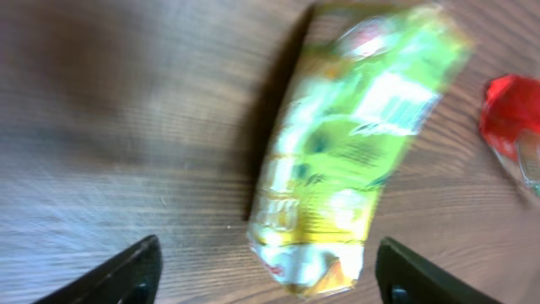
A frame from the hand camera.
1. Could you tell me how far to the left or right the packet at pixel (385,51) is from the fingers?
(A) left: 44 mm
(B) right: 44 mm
(B)
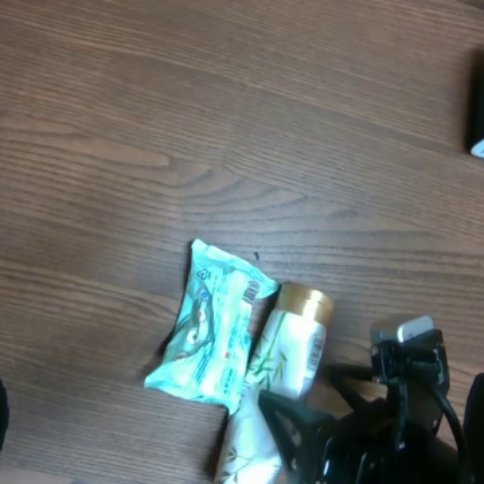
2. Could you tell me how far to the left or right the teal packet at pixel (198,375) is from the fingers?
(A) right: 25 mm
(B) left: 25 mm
(B)
